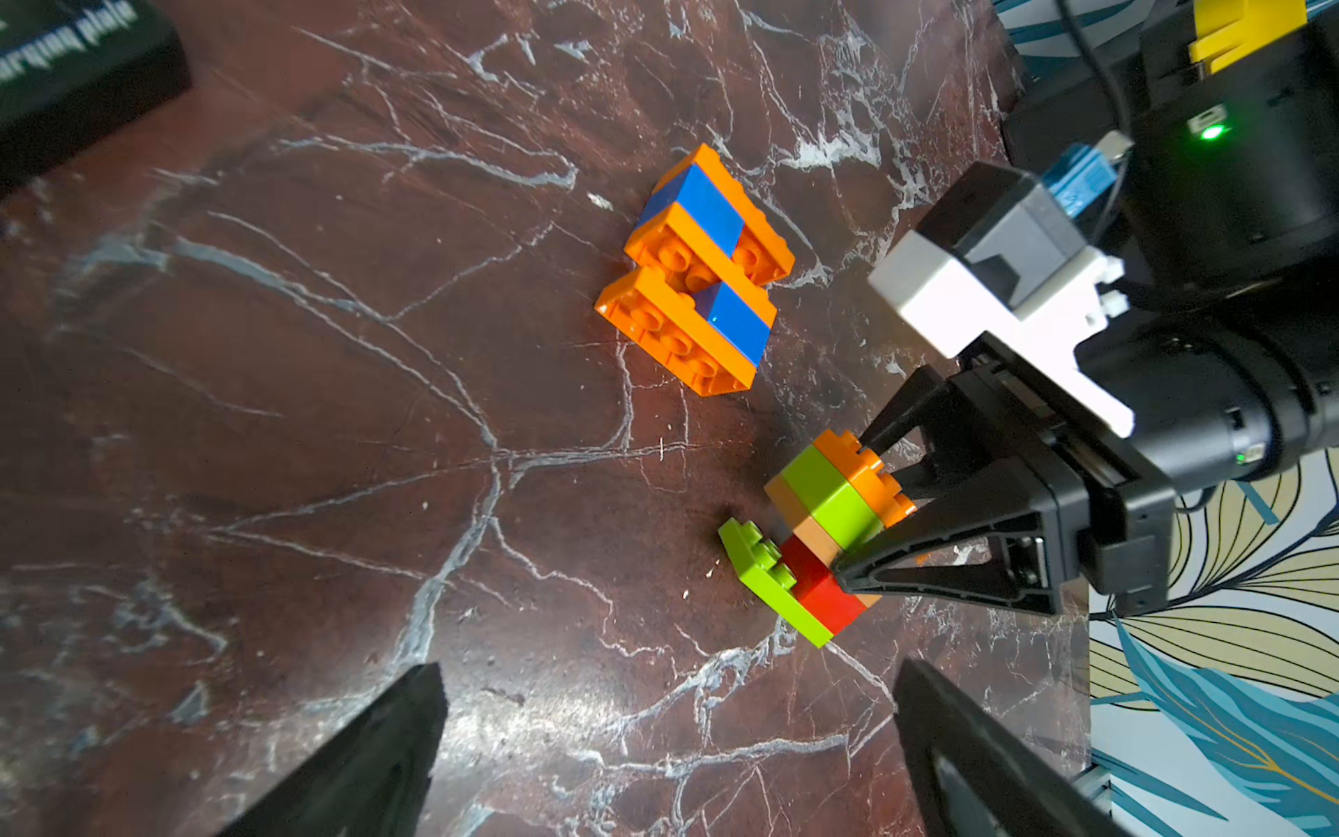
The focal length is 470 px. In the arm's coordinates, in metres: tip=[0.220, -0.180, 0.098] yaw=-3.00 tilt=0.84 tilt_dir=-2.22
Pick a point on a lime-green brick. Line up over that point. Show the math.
Lime-green brick: pixel (755, 553)
Where the gripper would land: (512, 590)
Error right in the image ≈ 0.095 m
Error up in the image ≈ 0.005 m
Image right, in the arm's axes = (cos(yaw), sin(yaw)) = (cos(-3.00), sin(-3.00)) = (-0.990, -0.141)
Image up, in the arm's axes = (-sin(yaw), cos(yaw)) = (0.141, -0.990)
Move = error right * image right + error up * image up = 0.095 * (-0.990, -0.141) + 0.005 * (0.141, -0.990) = (-0.093, -0.018) m
Target = tip + move = (0.220, -0.180) + (-0.093, -0.018) = (0.127, -0.198) m
Distance to move = sqrt((-0.093)^2 + (-0.018)^2) = 0.095 m
Already lined up (within 0.02 m)? 0.095 >= 0.02, so no
